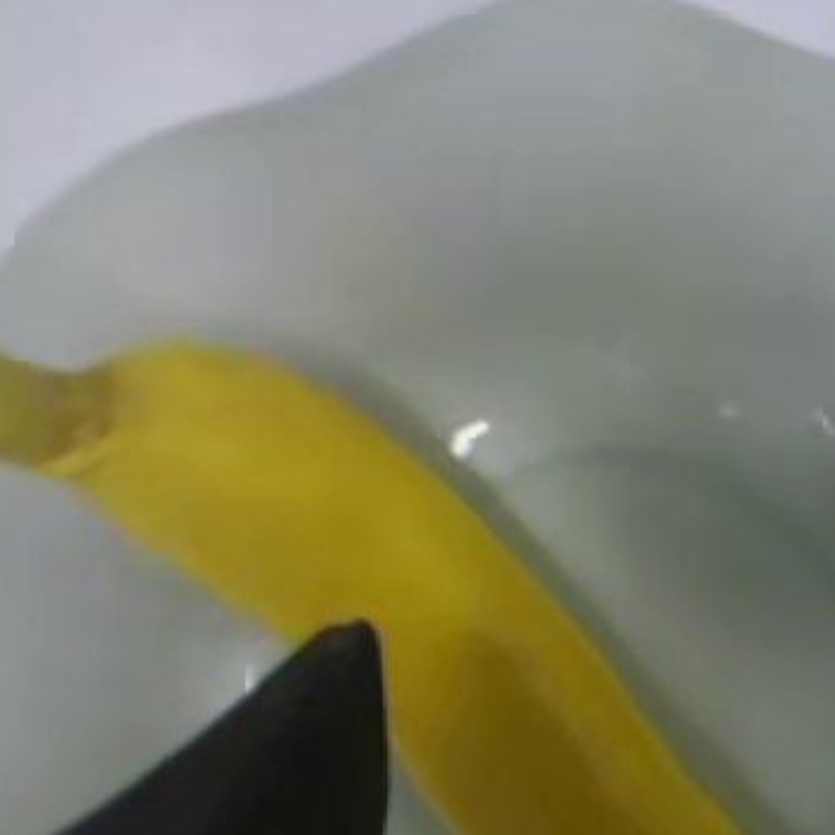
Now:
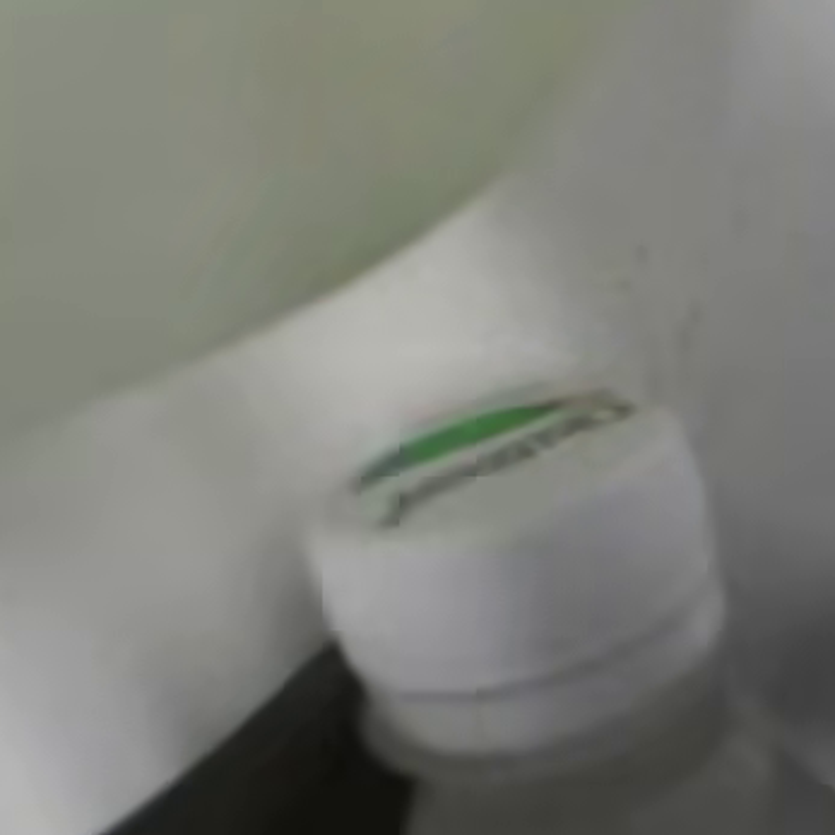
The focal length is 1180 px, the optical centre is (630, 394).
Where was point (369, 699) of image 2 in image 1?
on the gripper
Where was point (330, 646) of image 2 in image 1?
on the gripper
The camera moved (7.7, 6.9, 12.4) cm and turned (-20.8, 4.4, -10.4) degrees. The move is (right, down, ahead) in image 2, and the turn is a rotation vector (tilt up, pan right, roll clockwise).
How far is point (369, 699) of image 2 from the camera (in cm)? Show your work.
Match in image 1: it moves with the camera, so can't triangulate
Estimated depth ~ 10.3 cm
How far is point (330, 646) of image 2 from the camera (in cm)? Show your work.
Match in image 1: it moves with the camera, so can't triangulate
Estimated depth ~ 11.1 cm
